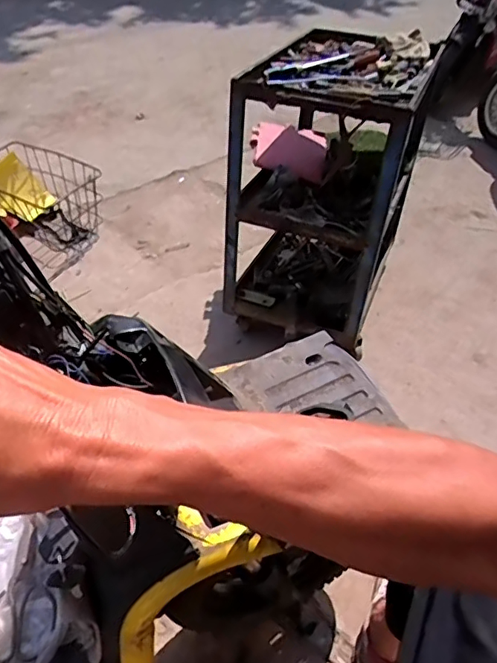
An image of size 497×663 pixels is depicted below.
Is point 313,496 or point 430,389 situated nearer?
point 313,496

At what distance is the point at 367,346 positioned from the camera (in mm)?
1531

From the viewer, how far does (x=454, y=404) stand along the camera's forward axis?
4.655 ft

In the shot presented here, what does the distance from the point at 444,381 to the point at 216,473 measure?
1.347m

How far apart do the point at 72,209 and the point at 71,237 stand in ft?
0.337

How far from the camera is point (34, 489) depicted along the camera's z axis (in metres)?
0.233

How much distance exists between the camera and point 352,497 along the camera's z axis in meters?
0.267

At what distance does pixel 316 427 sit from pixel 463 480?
0.081 metres

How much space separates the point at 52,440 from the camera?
0.236 meters

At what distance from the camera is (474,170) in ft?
6.998

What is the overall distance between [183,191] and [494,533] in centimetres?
195.3

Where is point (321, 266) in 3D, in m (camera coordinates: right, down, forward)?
(0.219, -0.195, 1.598)

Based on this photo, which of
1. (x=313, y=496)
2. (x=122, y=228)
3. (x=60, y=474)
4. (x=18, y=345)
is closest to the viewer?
(x=60, y=474)

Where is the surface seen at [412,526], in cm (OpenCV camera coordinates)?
(8.4, 9.9, 27.0)

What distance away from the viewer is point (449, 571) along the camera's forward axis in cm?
29.0

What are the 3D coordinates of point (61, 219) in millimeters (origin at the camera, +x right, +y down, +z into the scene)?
(-639, -382, 1819)

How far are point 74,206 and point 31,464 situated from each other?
1.731 meters

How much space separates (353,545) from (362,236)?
105.2 centimetres

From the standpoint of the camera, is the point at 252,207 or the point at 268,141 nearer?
the point at 252,207

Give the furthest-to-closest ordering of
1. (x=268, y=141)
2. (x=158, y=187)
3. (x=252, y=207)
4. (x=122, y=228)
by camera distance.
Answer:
(x=158, y=187)
(x=122, y=228)
(x=268, y=141)
(x=252, y=207)

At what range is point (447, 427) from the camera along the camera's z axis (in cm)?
140.6

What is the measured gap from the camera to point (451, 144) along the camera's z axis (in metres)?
2.405

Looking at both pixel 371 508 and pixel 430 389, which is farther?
pixel 430 389
